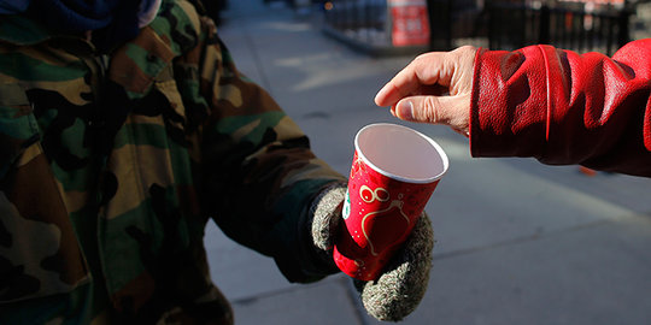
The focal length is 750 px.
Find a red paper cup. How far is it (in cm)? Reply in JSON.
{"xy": [385, 195], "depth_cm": 68.6}
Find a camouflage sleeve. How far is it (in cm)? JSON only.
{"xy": [254, 164], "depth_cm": 88.6}
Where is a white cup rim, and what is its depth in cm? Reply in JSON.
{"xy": [397, 176], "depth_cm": 67.0}
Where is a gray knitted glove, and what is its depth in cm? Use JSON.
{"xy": [398, 270], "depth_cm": 73.4}
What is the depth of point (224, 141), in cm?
89.0
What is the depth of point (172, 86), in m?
0.839
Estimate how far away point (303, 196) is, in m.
0.829
